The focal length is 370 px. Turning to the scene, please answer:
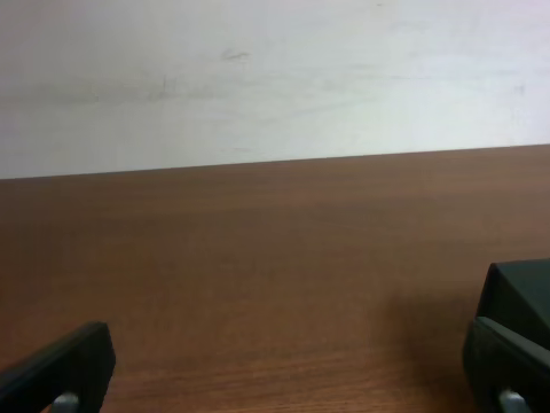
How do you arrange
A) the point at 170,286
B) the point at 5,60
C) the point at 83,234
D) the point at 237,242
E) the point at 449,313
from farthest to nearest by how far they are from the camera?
the point at 5,60 → the point at 83,234 → the point at 237,242 → the point at 170,286 → the point at 449,313

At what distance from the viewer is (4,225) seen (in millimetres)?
499

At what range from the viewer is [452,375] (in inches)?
10.46

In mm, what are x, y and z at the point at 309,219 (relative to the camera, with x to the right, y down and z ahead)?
(44, 16, 465)

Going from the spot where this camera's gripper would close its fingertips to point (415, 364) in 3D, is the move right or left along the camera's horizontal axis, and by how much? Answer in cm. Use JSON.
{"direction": "right", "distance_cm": 10.3}

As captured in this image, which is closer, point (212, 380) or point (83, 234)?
point (212, 380)

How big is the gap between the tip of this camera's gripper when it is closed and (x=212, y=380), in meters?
0.212

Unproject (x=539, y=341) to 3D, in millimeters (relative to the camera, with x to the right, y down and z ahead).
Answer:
(150, 77, 203)

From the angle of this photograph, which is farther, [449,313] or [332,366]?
[449,313]

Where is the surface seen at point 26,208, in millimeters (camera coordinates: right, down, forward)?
(-350, 2, 537)

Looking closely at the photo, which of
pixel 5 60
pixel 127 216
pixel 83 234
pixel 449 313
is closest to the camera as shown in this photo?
pixel 449 313

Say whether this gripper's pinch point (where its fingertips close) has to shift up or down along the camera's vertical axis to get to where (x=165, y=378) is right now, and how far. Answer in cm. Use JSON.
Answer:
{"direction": "down", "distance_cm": 9.6}

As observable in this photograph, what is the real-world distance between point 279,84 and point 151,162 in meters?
0.244

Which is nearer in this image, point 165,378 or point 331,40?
point 165,378

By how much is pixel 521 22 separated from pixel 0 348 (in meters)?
0.748

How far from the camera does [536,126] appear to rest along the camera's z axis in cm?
61.1

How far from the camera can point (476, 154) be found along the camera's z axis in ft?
2.003

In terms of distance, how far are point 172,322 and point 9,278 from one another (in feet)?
0.670

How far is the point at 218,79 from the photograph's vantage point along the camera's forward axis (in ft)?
1.854

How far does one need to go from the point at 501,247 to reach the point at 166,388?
14.11 inches

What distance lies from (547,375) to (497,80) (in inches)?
25.13

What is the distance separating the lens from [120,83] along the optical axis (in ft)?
1.837

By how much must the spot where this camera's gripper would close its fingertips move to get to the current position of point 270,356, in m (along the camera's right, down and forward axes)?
(-0.006, 0.084, 0.198)

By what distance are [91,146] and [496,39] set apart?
0.652m

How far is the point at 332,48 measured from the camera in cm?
54.9

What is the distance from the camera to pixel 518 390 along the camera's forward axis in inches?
2.83

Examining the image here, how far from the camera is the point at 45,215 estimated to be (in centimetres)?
51.7
